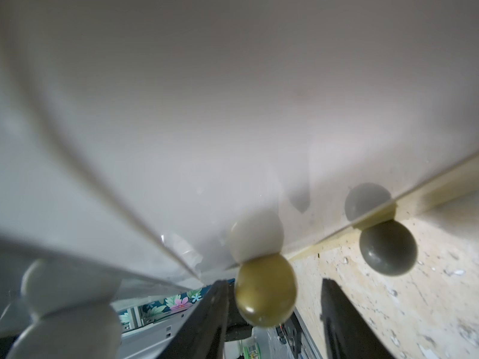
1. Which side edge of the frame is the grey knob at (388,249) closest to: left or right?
right
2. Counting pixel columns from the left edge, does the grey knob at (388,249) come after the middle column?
yes
